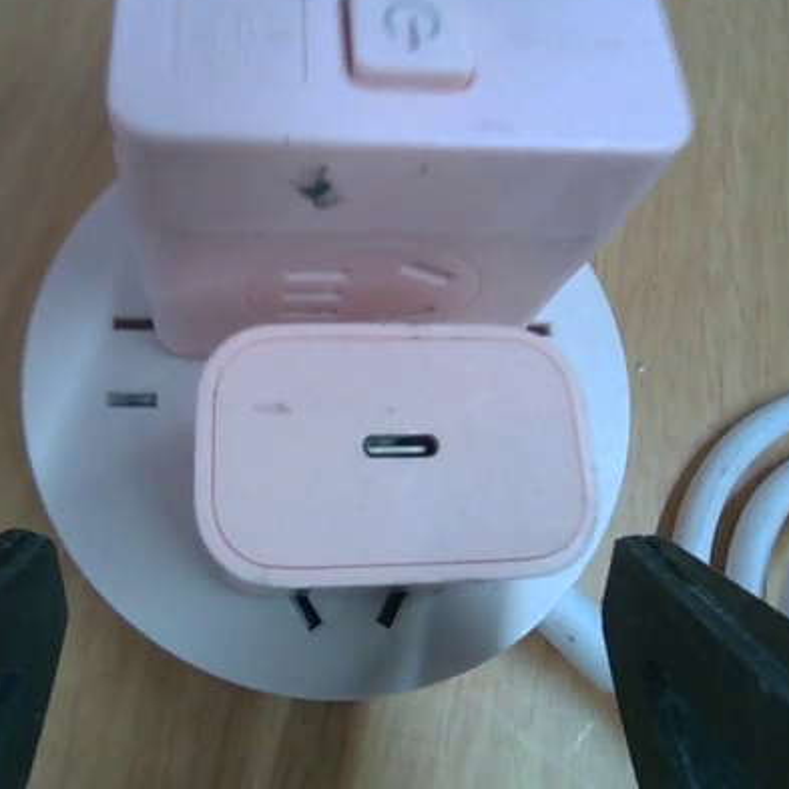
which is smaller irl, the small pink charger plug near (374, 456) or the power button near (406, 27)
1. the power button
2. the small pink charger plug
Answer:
1.
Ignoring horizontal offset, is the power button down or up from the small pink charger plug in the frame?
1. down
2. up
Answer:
2.
